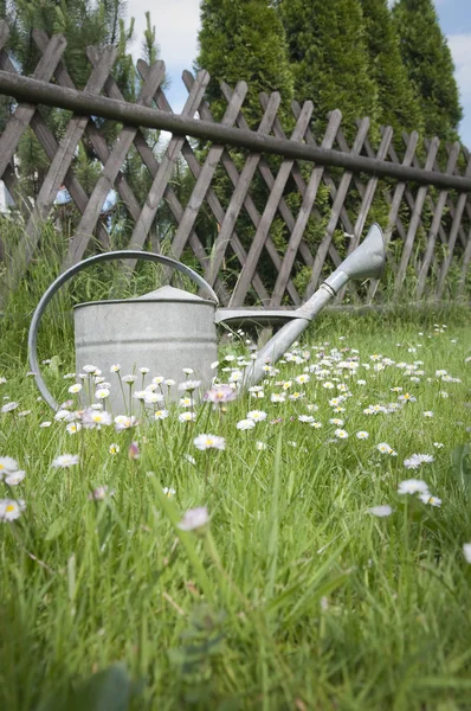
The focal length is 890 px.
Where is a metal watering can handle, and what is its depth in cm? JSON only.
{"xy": [72, 273], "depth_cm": 160.1}
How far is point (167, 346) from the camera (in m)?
1.599
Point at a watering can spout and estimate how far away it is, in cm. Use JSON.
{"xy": [321, 298], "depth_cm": 182.5}
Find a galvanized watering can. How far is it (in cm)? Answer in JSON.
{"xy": [185, 324], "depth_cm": 160.3}
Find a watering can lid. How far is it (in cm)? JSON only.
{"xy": [155, 296], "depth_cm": 159.8}
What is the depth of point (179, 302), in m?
1.595
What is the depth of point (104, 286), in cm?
227.7
